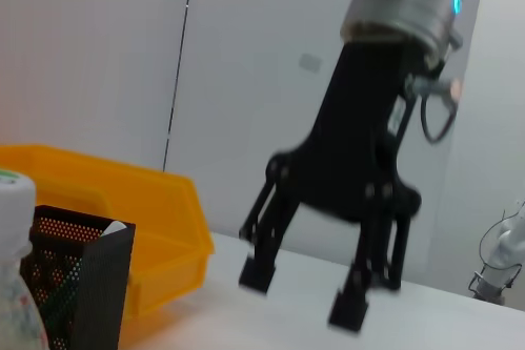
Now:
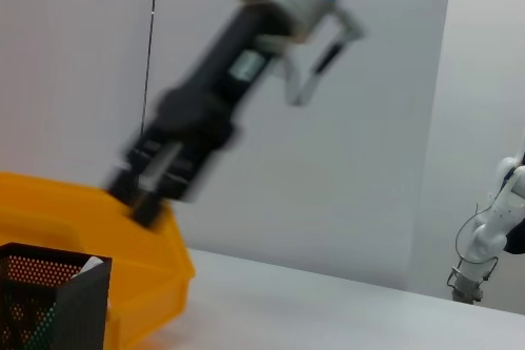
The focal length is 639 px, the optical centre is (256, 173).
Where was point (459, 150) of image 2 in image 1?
[488, 156]
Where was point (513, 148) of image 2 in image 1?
out of view
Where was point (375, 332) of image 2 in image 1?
[386, 320]
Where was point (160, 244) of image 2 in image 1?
[182, 220]
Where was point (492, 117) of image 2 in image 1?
out of view
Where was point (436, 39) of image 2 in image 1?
[465, 37]
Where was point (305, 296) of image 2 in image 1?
[321, 283]
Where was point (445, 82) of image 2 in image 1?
[478, 86]
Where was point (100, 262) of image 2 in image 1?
[124, 227]
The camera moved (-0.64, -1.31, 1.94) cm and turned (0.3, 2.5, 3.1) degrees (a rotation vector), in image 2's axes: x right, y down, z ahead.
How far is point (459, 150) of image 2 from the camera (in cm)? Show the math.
Match in image 1: (488, 156)
Lens distortion: small
With the camera's turn undone = (488, 156) rotated by (-0.3, -2.5, -3.1) degrees = (456, 148)
Shift in x = 456 - 459 = -3 px, too small to triangulate
Estimated depth ≈ 251.8 cm
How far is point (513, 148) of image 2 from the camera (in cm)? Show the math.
Match in image 1: out of view, so can't triangulate
Estimated depth ≈ 246.8 cm
